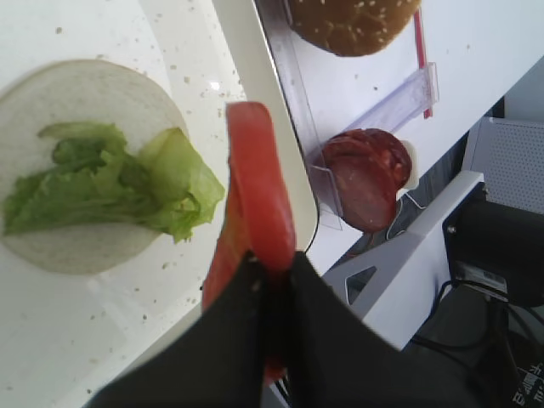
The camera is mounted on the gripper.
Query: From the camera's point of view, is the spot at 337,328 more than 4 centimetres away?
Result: yes
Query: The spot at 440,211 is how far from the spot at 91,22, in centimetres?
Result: approximately 35.0 centimetres
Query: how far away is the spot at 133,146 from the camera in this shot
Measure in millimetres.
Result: approximately 196 millimetres
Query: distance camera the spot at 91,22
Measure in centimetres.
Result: approximately 18.6 centimetres
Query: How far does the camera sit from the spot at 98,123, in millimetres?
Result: approximately 183 millimetres
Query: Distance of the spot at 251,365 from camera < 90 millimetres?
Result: yes
